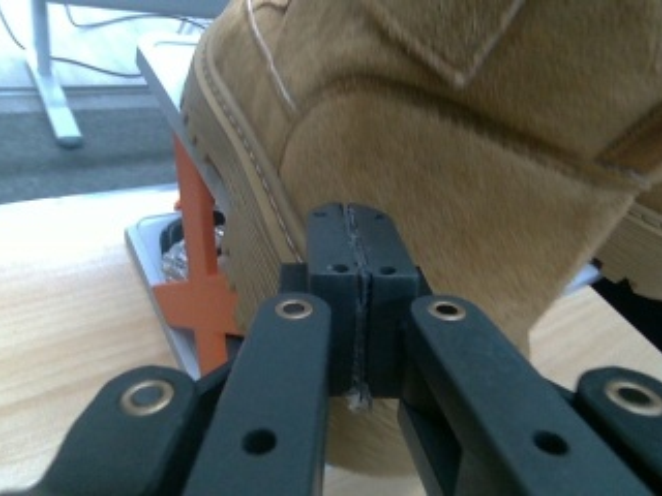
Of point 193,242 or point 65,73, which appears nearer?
point 193,242

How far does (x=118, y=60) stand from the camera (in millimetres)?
1705

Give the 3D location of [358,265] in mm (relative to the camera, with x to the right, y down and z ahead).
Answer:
(5, 3, 89)

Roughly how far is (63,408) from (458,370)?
11.44 inches

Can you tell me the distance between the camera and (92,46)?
1.70m

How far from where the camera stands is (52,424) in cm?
26.4

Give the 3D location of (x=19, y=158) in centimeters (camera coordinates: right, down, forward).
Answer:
(-86.6, -25.0, 121.0)

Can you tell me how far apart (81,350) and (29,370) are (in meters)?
0.03

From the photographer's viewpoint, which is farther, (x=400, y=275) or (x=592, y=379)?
(x=400, y=275)

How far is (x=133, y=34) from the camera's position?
1883mm

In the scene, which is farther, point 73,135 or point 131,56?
point 131,56

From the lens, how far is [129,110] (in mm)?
1527

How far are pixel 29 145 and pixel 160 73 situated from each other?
1.27m

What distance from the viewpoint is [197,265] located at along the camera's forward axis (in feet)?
0.83

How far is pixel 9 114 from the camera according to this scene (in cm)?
130.2

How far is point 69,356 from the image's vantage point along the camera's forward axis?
294mm

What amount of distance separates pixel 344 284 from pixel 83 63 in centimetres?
190.7

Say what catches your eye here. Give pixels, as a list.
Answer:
- boot [497,153]
